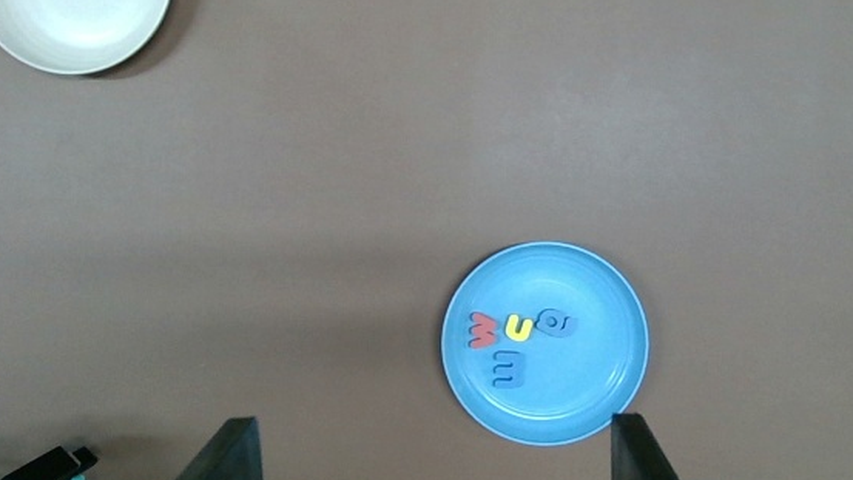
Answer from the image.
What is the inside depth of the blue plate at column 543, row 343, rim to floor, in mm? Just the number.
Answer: 17
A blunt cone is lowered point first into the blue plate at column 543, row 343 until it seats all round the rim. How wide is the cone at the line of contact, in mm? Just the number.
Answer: 186
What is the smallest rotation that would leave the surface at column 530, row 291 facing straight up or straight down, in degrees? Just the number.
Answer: 1
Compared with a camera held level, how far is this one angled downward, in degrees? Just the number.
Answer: 82
